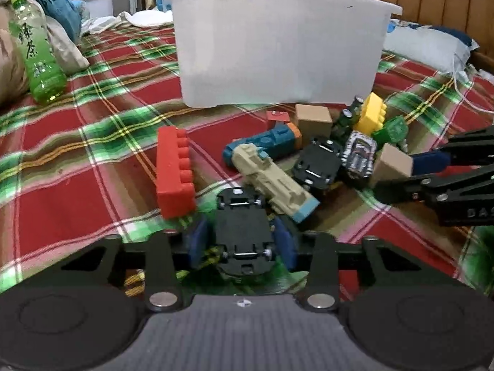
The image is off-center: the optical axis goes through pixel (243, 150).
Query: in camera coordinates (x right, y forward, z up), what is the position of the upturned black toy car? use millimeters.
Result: (0, 142, -33)
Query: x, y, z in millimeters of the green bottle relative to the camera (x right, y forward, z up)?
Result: (-311, 299, 162)
